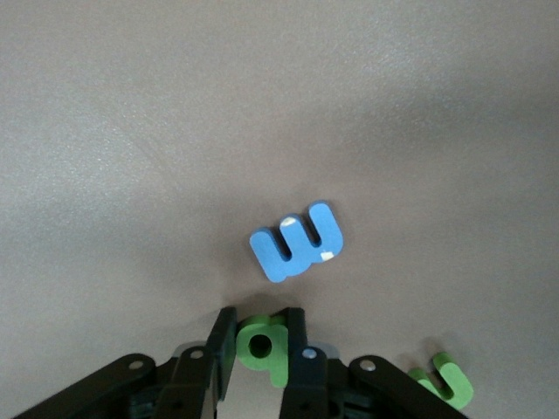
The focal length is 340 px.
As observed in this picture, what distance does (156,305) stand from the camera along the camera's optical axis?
0.512 feet

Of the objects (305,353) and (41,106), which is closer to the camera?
(305,353)

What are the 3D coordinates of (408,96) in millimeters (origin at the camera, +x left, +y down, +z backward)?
(-51, -47, -135)

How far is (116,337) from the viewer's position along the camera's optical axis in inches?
6.30

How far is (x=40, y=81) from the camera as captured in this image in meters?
0.14

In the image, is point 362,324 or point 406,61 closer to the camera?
point 406,61

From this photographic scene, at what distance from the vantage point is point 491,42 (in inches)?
5.14

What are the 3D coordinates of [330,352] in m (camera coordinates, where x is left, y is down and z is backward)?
(-0.023, 0.066, -0.159)

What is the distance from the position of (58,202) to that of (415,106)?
157mm

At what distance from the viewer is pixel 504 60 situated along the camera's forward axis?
0.433 feet

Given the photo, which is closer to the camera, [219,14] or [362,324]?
[219,14]

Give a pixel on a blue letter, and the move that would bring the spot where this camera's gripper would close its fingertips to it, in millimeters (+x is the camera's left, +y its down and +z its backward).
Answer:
[297,242], offset (-17, -50, 23)

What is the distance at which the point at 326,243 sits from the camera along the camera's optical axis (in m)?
0.14

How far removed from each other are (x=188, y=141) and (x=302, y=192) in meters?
0.05

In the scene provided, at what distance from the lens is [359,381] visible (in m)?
0.10

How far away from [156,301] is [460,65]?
6.46 inches

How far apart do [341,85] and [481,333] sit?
128 mm

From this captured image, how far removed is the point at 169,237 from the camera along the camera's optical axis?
0.15 metres
